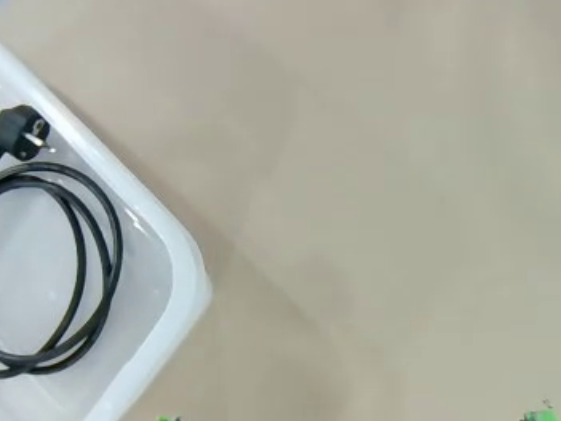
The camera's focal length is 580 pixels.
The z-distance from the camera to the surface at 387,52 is 401 millimeters.
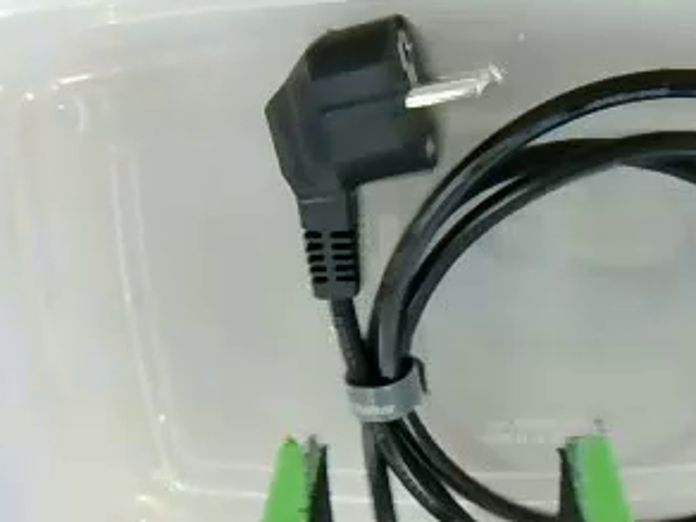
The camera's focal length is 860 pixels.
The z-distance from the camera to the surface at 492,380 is 246 millimeters.
